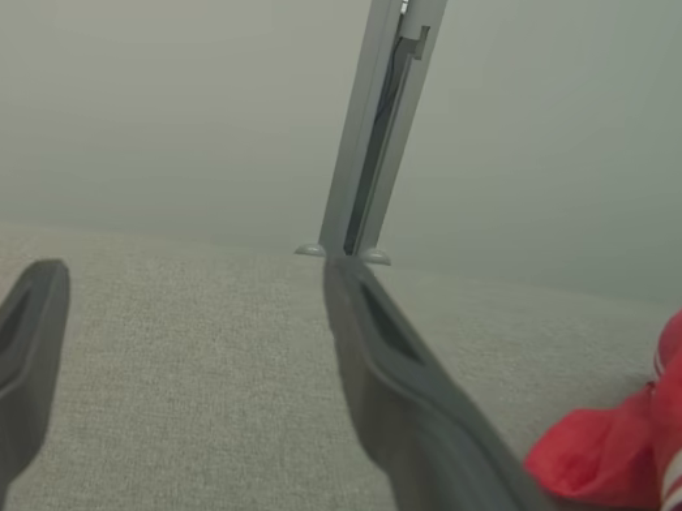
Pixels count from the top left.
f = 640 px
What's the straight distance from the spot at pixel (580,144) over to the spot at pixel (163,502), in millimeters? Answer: 643 mm
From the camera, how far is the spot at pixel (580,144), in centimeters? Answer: 74.9 cm
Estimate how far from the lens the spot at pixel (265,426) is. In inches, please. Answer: 11.2 in
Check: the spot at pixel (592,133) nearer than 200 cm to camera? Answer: yep
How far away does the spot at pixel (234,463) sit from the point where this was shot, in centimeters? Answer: 26.1 cm
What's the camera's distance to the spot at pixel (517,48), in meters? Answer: 0.694 m
